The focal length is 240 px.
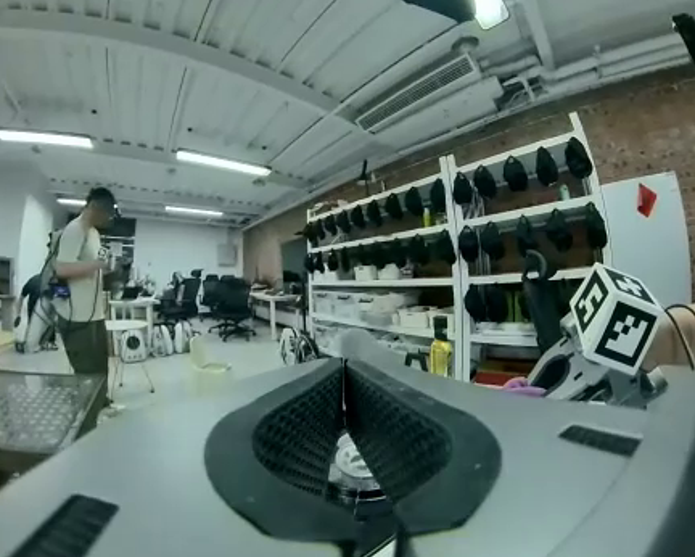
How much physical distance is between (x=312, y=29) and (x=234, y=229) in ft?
15.174

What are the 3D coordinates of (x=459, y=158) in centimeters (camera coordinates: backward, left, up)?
(-235.2, -125.7, 129.4)

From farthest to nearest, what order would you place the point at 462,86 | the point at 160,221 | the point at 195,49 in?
the point at 160,221, the point at 462,86, the point at 195,49

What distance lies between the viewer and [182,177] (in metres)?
3.596

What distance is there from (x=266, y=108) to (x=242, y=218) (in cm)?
319.9

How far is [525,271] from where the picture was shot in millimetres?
1241

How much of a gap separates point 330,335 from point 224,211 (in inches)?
137.99

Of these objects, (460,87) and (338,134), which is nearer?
(460,87)

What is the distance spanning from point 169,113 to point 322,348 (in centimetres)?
343.2

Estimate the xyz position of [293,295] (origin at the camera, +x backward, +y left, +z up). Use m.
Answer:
(-4.283, 0.953, -0.311)

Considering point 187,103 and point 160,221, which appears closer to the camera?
point 187,103

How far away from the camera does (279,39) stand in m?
1.331

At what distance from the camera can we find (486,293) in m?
1.680

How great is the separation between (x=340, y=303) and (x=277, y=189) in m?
3.007

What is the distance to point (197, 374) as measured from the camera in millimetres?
1688

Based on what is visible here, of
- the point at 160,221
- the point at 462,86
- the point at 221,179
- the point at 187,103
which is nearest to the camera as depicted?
the point at 462,86

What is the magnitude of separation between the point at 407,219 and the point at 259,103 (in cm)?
209.0

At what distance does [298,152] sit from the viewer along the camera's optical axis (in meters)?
3.306

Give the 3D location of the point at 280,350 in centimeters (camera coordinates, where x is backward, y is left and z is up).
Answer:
(-311.0, 86.1, -95.0)

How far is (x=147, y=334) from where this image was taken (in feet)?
9.262

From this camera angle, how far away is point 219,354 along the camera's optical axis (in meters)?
3.233

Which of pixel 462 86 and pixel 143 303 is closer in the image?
pixel 462 86

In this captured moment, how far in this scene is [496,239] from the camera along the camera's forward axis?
5.109 feet
